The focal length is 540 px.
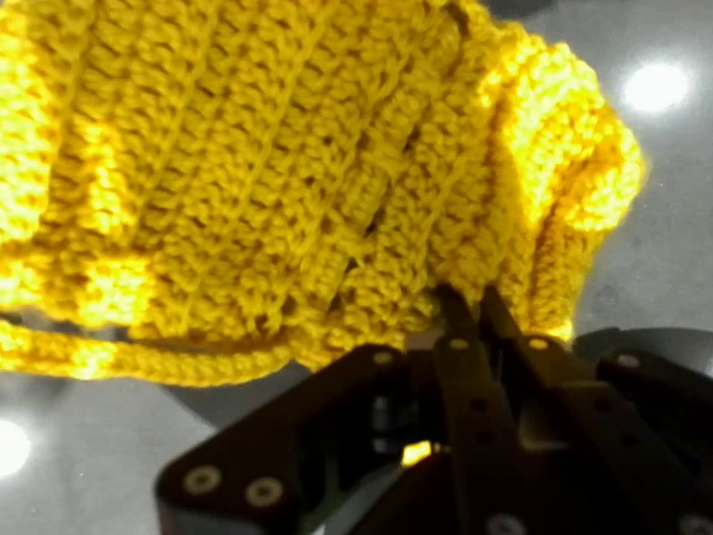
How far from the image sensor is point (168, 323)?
159 mm

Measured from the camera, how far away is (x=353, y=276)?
0.162 meters

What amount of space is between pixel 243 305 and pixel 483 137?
3.41 inches

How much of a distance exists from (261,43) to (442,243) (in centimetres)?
7.6

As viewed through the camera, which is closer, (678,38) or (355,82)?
(355,82)

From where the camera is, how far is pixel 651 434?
89mm

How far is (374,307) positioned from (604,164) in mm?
83

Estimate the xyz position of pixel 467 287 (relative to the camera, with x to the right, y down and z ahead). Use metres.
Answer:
(0.033, 0.006, 0.161)

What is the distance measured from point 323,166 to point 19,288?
89 mm

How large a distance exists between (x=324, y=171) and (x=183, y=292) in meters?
0.054

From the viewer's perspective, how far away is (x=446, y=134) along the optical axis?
160 millimetres

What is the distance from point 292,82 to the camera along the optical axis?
15.4 cm

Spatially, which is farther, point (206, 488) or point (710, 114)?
point (710, 114)

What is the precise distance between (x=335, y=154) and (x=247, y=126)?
2.6cm

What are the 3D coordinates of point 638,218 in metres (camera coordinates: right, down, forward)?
(0.111, -0.019, 0.212)

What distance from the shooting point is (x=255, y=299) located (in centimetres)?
16.0

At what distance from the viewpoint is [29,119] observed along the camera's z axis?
0.146 m

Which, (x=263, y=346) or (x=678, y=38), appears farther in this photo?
(x=678, y=38)

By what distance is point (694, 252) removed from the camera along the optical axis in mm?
217

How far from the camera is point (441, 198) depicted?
16.1cm

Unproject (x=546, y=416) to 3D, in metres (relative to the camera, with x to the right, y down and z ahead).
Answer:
(0.038, 0.030, 0.107)

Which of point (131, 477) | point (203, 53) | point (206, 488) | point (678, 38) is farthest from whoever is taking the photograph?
point (131, 477)

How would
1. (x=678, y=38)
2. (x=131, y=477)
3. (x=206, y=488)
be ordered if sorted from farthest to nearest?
(x=131, y=477) > (x=678, y=38) > (x=206, y=488)
